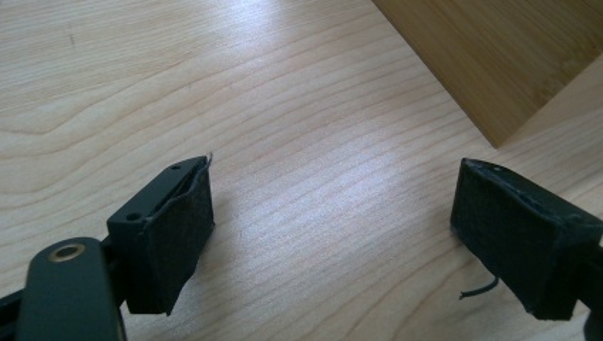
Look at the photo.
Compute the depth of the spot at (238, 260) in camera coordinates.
9.7 centimetres.

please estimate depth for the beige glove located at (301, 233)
Beige glove not found.

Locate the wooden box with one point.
(498, 64)

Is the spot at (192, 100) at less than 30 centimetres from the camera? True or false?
True.

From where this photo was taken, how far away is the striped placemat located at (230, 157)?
Can't see any striped placemat.

